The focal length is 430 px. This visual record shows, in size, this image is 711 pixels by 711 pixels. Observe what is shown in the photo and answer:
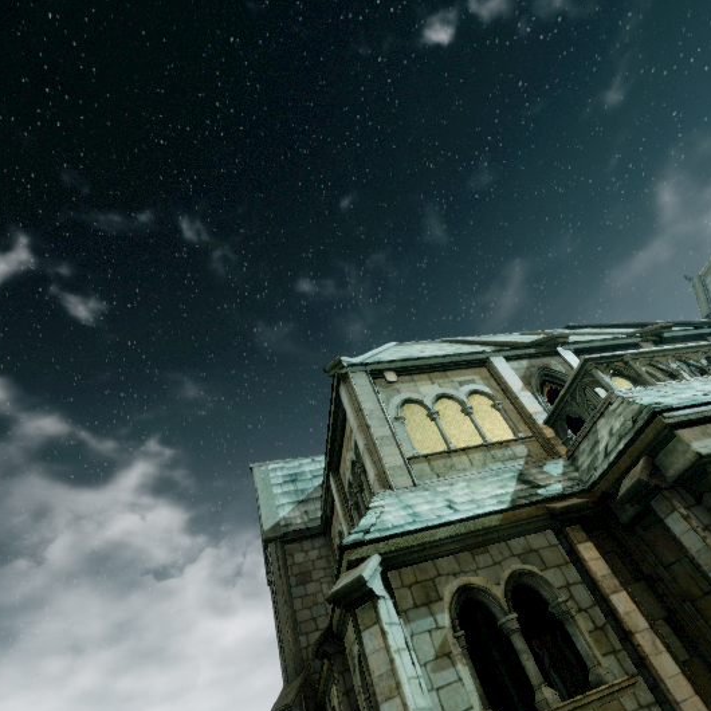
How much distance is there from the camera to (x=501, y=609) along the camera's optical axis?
6.40 m

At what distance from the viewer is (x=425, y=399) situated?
1134cm

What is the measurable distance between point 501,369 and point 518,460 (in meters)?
3.19

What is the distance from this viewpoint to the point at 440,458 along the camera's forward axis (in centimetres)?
988

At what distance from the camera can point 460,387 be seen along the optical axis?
11899mm

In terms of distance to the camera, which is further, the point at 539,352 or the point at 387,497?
the point at 539,352

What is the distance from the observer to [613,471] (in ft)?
24.0

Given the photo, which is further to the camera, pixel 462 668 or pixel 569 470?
pixel 569 470

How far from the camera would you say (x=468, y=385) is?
39.2ft

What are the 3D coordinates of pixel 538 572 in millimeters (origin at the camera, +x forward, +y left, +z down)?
(6858, -3102, 3676)

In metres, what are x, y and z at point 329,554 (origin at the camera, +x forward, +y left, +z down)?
(16.68, 1.00, 8.02)

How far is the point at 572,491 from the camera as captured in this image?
775cm

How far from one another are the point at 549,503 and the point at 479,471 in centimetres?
211

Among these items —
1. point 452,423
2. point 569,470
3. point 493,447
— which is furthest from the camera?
point 452,423

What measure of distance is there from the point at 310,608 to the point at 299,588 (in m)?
0.83

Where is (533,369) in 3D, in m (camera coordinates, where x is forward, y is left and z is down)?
(12.67, -5.38, 0.48)

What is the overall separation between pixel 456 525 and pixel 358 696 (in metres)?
3.96

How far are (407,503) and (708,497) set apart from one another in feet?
15.9

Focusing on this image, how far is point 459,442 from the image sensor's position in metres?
26.7

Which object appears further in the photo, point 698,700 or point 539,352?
point 539,352

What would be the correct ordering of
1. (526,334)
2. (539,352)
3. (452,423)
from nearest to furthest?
(539,352), (526,334), (452,423)

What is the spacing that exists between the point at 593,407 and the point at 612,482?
5.02 metres

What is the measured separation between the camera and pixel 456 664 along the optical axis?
5.70 m
